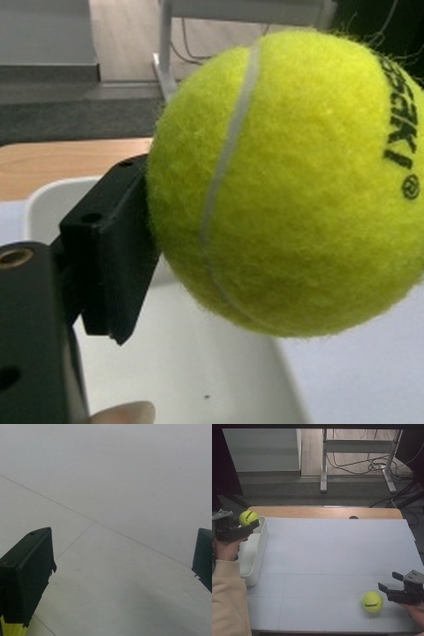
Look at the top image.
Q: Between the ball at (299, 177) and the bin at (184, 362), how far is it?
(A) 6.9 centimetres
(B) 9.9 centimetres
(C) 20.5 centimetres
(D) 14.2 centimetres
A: C
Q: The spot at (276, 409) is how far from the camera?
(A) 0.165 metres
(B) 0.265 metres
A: A
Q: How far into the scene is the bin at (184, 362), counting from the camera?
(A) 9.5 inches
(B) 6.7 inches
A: A
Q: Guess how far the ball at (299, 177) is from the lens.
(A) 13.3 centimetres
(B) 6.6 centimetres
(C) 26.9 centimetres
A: B
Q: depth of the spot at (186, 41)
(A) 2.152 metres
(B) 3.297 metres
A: A
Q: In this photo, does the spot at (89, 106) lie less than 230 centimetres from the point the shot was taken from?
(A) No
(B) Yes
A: B
